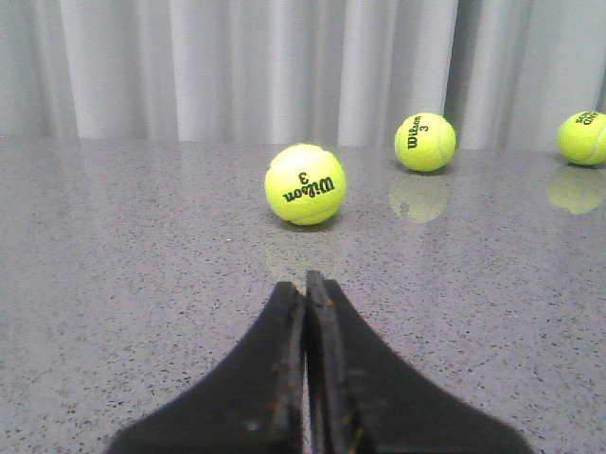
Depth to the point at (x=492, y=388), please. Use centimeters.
Close to 22.3 centimeters.
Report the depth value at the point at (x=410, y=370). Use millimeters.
Somewhere near 76 millimeters.
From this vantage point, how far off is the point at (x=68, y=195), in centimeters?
About 45.4 centimeters from the camera.
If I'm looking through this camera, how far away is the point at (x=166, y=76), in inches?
Roughly 25.2 inches from the viewpoint.
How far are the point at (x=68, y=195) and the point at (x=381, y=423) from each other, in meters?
The distance is about 0.461 meters.
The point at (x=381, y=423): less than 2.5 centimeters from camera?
nope
